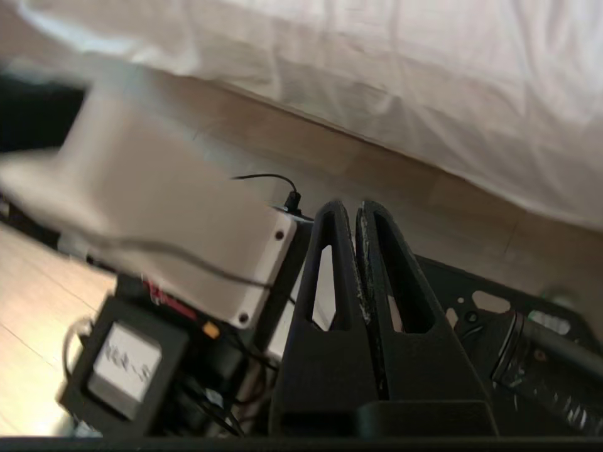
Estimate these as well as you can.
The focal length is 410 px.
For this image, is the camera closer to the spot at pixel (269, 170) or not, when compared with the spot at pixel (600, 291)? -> No.
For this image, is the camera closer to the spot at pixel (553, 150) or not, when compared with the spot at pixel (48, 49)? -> Yes.
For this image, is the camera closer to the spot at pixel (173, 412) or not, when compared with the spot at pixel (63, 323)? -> Yes.
